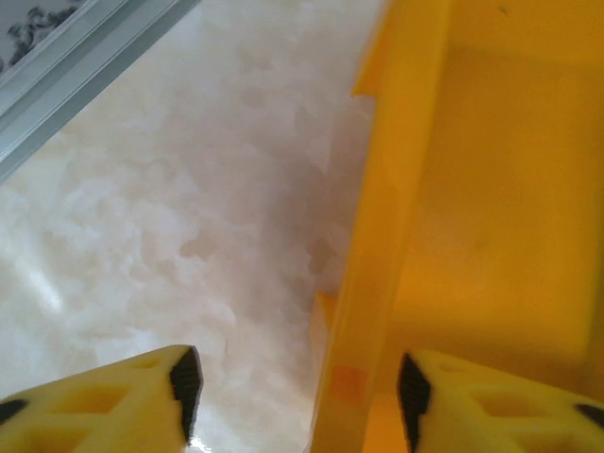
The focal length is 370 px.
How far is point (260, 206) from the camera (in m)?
0.15
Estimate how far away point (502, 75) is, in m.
0.15
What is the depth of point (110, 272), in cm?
14.8
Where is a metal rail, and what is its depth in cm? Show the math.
Pixel: (66, 85)
Opposite edges: (48, 35), (100, 92)
Apparent span = √((100 - 48)² + (92 - 35)²) = 77 px
Real span ≈ 3.0 cm
Distance = focal length × real span / apparent span = 370 × 3.0 / 77 = 14.4 cm
